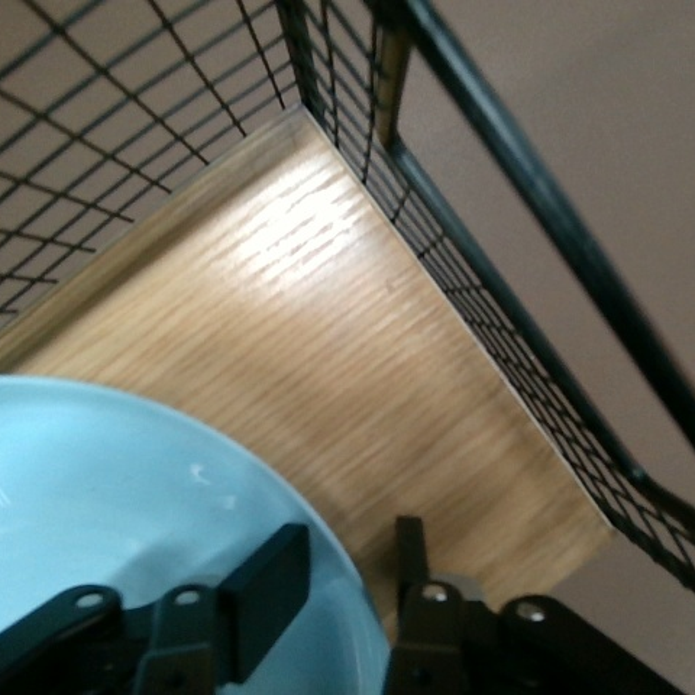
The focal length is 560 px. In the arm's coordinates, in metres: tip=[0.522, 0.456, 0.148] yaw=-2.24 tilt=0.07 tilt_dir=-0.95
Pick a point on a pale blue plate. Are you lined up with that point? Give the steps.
Pale blue plate: pixel (67, 493)
Spot straight below the gripper: (350, 553)
Error right in the image ≈ -0.074 m
Error up in the image ≈ 0.023 m
Image right, in the arm's axes = (cos(yaw), sin(yaw)) = (cos(-2.24), sin(-2.24)) = (-0.620, -0.784)
Image up, in the arm's axes = (-sin(yaw), cos(yaw)) = (0.784, -0.620)
Move = error right × image right + error up × image up = -0.074 × (-0.620, -0.784) + 0.023 × (0.784, -0.620) = (0.064, 0.044) m
Goal = tip + move = (0.522, 0.456) + (0.064, 0.044) = (0.586, 0.500) m
Distance to move = √(0.064² + 0.044²) = 0.078 m
Lined up (within 0.02 m)? 0.078 ≥ 0.02, so no
